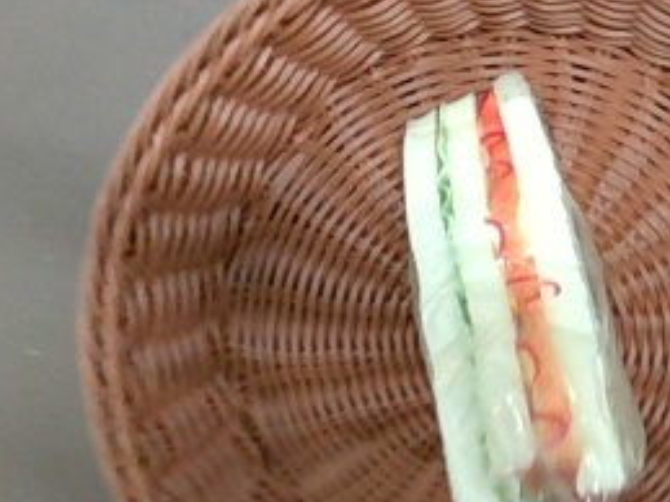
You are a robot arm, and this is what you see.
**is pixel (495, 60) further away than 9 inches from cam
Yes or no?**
yes

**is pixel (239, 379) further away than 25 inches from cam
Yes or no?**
no

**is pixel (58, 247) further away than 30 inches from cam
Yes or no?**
no

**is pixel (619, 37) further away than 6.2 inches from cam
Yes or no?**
yes

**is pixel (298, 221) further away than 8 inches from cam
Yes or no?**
yes

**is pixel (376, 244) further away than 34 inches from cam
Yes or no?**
no

